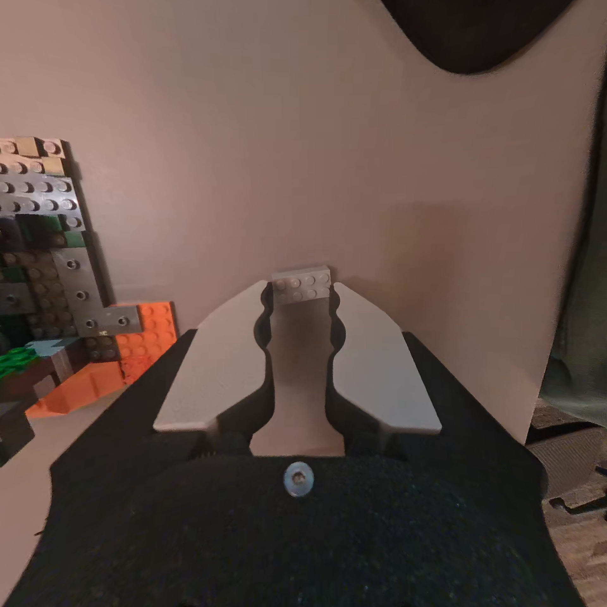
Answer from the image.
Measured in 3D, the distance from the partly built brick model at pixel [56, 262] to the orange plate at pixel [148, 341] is 5.8 cm.
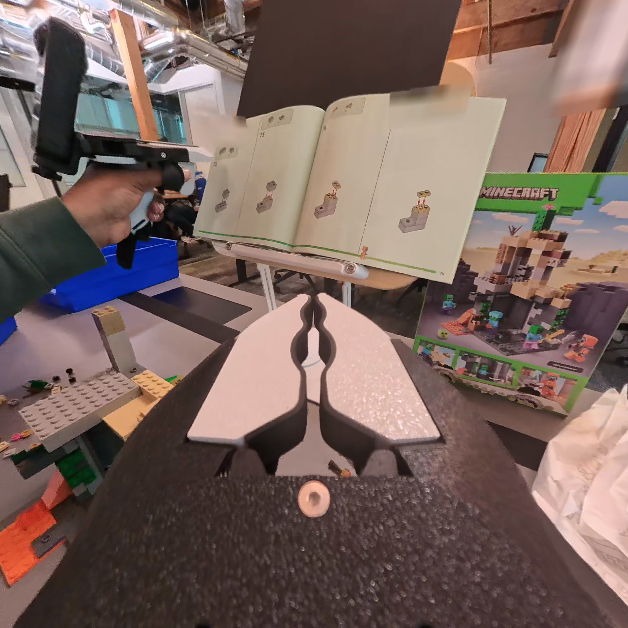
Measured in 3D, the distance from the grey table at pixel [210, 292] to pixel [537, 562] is 70.1 cm.
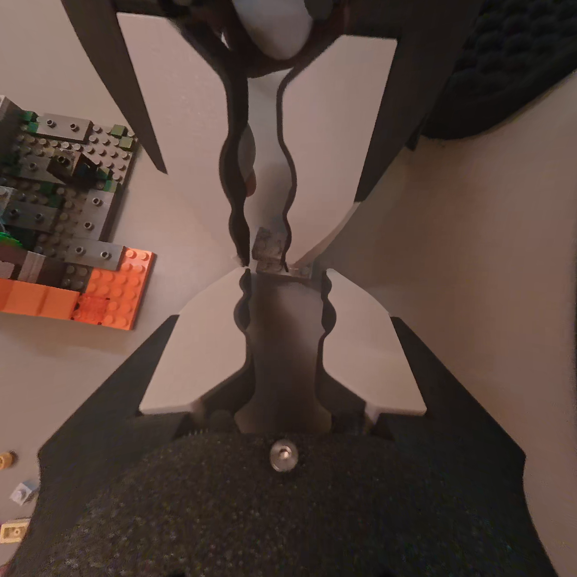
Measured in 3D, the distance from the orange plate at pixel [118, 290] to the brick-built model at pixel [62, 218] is 6.1 cm.
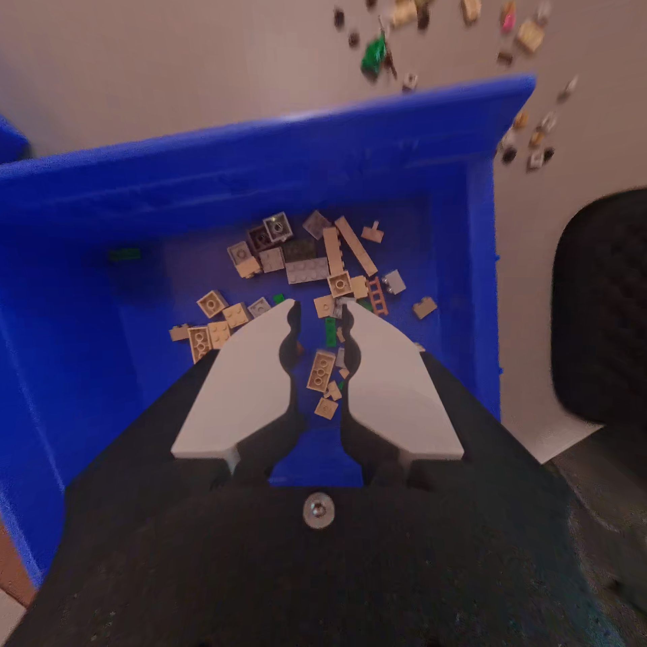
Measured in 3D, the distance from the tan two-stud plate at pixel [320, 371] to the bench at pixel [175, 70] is 24.6 cm.
